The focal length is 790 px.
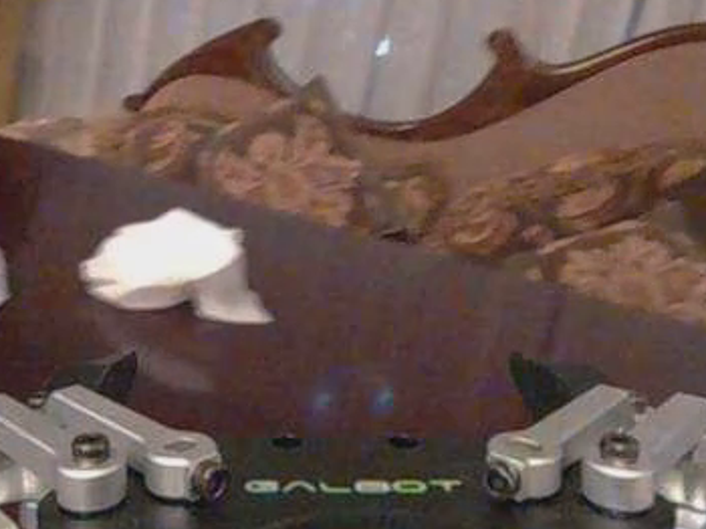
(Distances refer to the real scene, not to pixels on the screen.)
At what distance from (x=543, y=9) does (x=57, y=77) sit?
169.0 centimetres

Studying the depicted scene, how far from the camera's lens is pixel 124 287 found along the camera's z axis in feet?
1.334

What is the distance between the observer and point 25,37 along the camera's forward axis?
2727 mm

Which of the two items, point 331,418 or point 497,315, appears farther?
point 497,315

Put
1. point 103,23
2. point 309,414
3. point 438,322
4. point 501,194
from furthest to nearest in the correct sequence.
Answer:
point 103,23 > point 501,194 > point 438,322 > point 309,414

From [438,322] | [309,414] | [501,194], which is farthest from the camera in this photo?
[501,194]

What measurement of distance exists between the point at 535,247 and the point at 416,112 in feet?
3.450

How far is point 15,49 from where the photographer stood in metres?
2.724

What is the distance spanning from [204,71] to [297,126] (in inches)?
18.57

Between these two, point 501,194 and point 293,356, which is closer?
point 293,356

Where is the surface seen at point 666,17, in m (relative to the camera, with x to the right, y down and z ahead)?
(0.894, -0.707, 2.261)

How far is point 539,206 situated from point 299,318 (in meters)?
1.202

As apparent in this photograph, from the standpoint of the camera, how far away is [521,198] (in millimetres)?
1593

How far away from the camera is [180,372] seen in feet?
1.191

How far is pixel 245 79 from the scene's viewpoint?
6.298 feet

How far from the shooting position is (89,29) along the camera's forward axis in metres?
2.667

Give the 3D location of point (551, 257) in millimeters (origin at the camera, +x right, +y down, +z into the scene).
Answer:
(358, -16, 1471)

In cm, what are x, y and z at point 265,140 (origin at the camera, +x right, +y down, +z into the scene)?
(-18.1, -25.7, 160.8)

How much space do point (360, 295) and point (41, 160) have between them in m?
0.317

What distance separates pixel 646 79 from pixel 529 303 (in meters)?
1.322

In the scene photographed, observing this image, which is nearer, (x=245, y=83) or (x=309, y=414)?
(x=309, y=414)

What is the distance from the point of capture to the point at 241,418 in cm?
33.9

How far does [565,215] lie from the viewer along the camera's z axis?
1.560m
